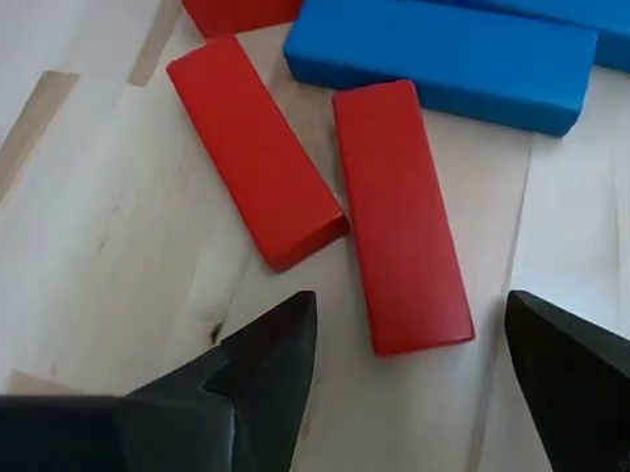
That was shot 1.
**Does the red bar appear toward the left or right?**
Right

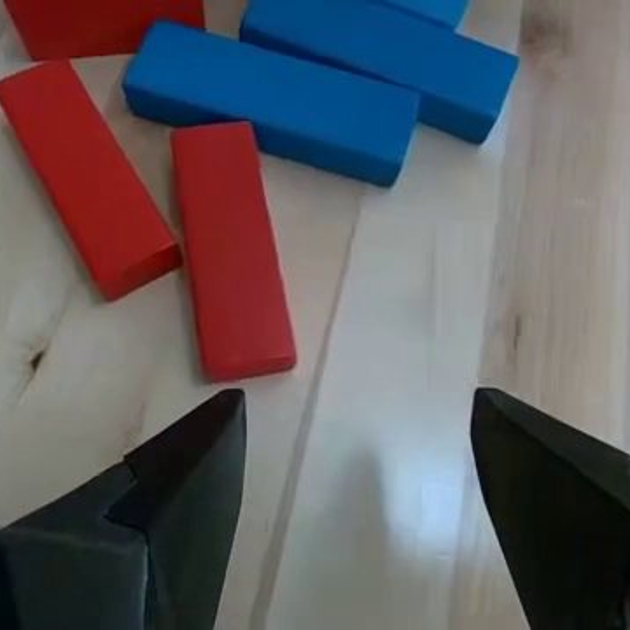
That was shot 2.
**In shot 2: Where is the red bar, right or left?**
Left

